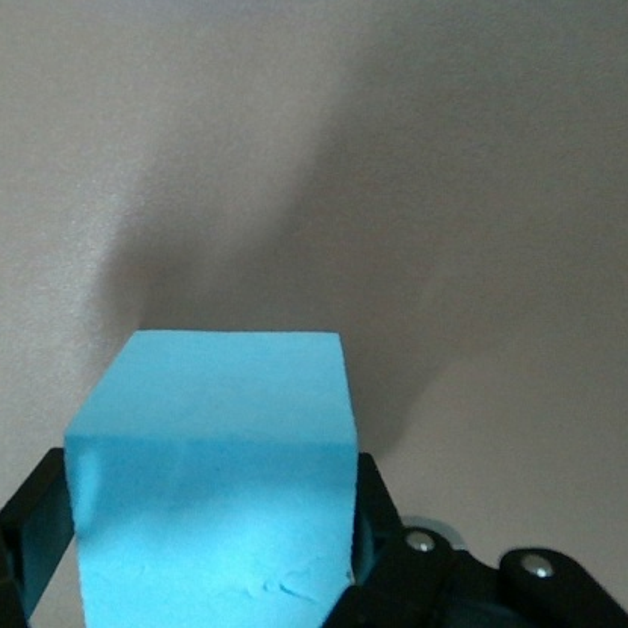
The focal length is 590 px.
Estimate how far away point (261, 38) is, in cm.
15.4
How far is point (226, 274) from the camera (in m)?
0.171
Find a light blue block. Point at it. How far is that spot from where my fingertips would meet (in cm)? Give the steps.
Where the fingertips would meet: at (210, 493), depth ≈ 16.4 cm
Light blue block: at (209, 447), depth ≈ 12.0 cm
Ahead = object depth − fingertip depth = 12.0 − 16.4 = -4.4 cm
Right of the fingertips ≈ 0.3 cm
Down from the fingertips ≈ -2.6 cm
Straight-line distance = √(ahead² + right² + down²) = √((-4.4)² + 0.3² + (-2.6)²) = 5.1 cm
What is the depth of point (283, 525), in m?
0.123
